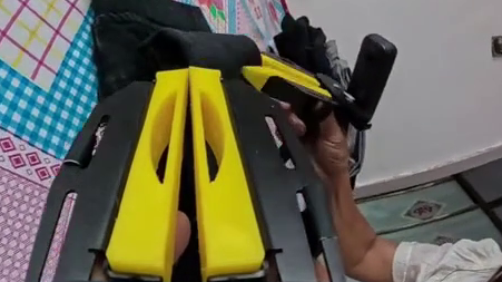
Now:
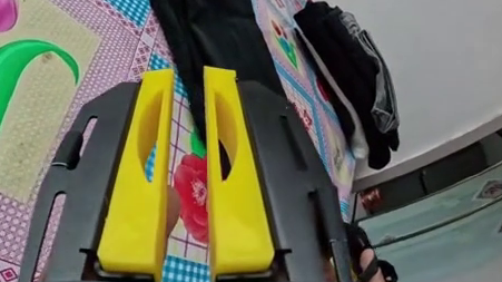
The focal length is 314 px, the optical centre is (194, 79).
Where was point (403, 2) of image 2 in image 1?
[383, 28]
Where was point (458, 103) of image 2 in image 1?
[414, 140]
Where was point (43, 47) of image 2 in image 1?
out of view
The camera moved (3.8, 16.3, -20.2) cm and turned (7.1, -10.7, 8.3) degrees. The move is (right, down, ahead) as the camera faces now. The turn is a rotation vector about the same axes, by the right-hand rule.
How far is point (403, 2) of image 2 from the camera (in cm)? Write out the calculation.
Match in image 1: (383, 28)
Lens distortion: too large to triangulate
Estimated depth ≈ 140.3 cm
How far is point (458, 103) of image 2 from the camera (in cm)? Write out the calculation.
Match in image 1: (414, 140)
Lens distortion: too large to triangulate
Estimated depth ≈ 131.3 cm
